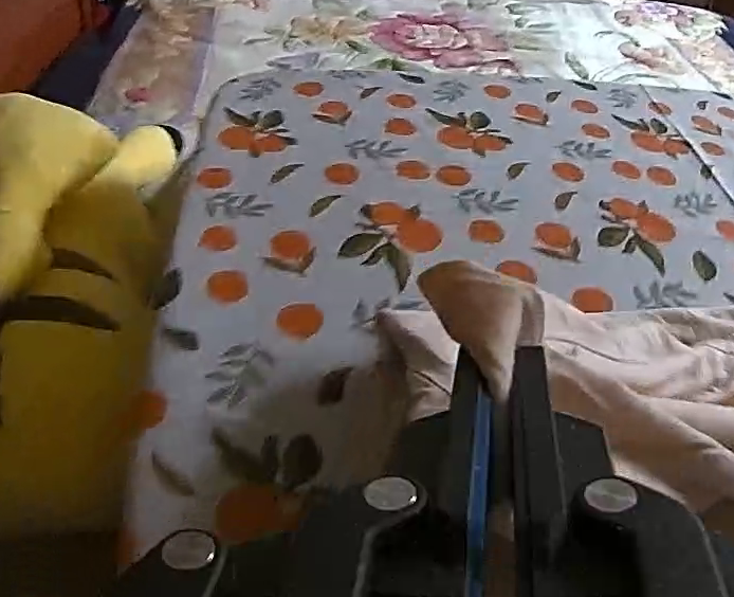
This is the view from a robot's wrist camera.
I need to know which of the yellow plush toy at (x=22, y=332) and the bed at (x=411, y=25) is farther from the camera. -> the bed
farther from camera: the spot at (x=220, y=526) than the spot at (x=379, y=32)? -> no
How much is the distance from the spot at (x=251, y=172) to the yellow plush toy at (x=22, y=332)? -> around 173 millimeters
